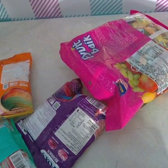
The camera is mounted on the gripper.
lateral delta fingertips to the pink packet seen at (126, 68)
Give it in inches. 3.3 to the right
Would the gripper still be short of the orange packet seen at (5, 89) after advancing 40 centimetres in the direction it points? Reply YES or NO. NO
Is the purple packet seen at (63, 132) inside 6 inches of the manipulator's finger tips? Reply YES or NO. NO
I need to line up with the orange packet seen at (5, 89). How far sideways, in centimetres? 14.5 to the left
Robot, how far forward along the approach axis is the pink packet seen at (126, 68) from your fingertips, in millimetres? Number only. 231
